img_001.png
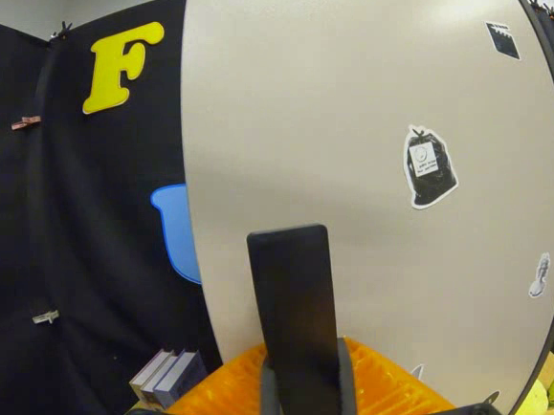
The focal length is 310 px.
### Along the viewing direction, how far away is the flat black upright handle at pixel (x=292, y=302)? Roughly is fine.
I'd estimate 11 centimetres.

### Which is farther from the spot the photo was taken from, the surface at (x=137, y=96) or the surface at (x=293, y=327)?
Farther: the surface at (x=137, y=96)

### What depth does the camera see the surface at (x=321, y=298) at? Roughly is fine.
Estimated at 11 centimetres.

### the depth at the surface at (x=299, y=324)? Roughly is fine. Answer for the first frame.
Close to 11 centimetres.

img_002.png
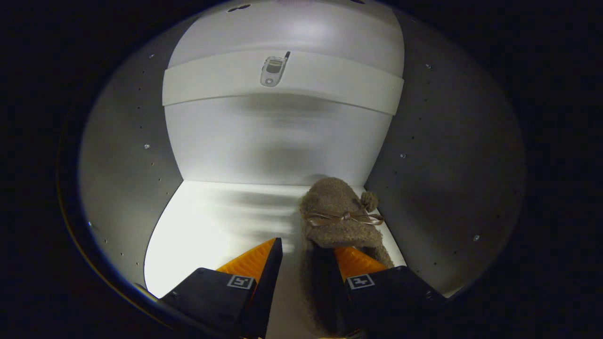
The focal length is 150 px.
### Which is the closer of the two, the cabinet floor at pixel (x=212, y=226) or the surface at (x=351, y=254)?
The surface at (x=351, y=254).

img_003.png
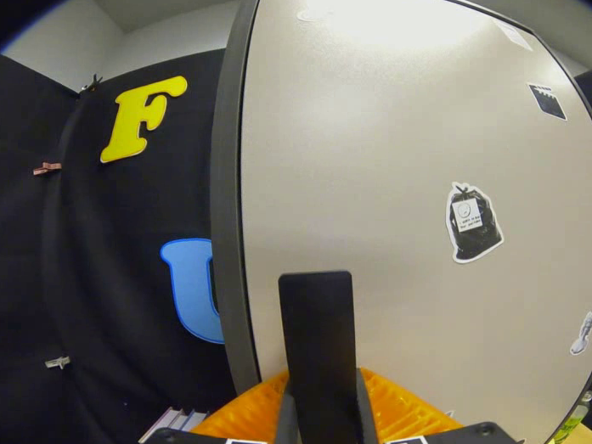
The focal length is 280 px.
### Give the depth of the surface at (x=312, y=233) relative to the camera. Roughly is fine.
The surface at (x=312, y=233) sits about 13 centimetres away.

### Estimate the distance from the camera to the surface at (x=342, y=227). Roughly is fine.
13 centimetres.

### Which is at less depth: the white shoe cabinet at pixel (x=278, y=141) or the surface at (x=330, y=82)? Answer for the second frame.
The surface at (x=330, y=82) is closest.

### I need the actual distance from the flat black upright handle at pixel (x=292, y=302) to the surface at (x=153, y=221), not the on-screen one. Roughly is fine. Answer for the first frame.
It comes to 70 centimetres.

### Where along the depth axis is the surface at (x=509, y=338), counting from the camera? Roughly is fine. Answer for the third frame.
About 12 centimetres from the camera.

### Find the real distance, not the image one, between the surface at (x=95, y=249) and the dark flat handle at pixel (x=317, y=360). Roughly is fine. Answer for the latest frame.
About 76 centimetres.

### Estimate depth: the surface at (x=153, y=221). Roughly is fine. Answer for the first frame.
74 centimetres, roughly.

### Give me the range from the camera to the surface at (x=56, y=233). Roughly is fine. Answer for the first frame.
Roughly 74 centimetres from the viewpoint.

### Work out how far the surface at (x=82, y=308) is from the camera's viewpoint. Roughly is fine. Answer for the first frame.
About 73 centimetres.

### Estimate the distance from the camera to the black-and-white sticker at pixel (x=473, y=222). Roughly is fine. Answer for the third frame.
Depth: 13 centimetres.

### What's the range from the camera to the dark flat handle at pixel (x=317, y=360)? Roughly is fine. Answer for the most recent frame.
Looks like 10 centimetres.

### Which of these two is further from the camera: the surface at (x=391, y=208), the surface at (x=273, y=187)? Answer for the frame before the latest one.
Looks like the surface at (x=273, y=187).

